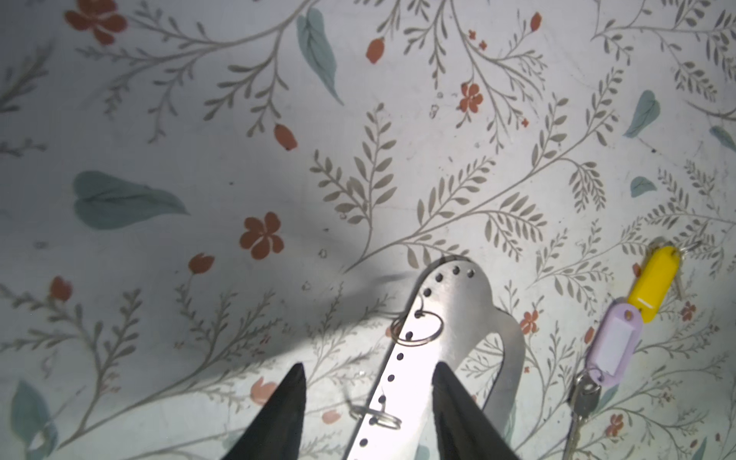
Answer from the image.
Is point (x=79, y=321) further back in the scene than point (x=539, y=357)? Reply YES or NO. NO
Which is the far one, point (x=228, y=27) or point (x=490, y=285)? point (x=490, y=285)
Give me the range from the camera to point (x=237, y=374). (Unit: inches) 4.0
